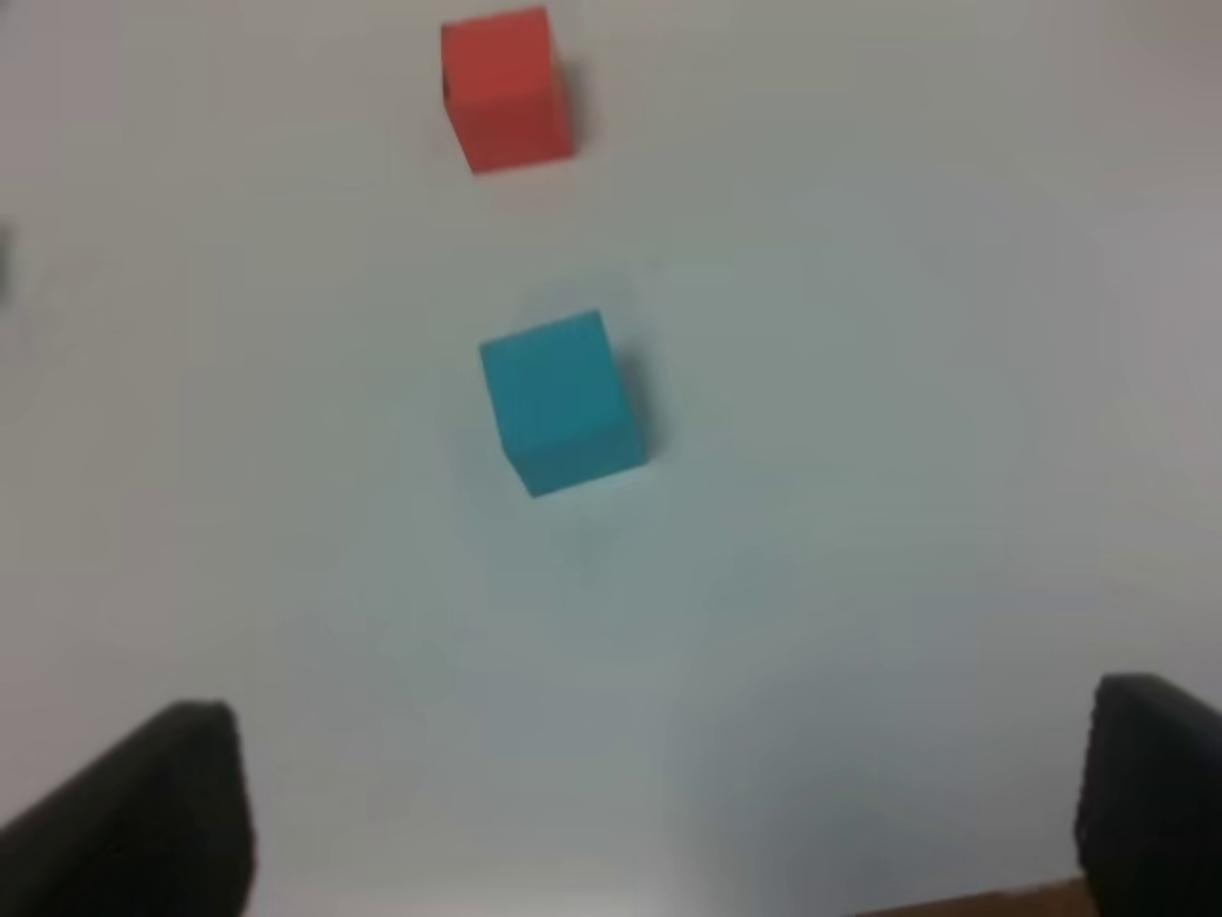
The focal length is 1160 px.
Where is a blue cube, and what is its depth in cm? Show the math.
Location: (558, 400)
Edges: (536, 328), (587, 480)
Size in the image = √((587 − 536)² + (480 − 328)²) = 160 px
Physical size ≈ 5.1 cm
Distance = focal length × physical size / size in the image = 1160 × 5.1 / 160 = 37.0 cm
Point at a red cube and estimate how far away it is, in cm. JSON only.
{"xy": [506, 85], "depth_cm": 40.4}
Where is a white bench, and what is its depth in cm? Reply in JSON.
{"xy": [917, 289], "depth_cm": 38.8}
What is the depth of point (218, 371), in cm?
41.6
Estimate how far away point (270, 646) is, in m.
0.37
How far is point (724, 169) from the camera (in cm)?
42.2
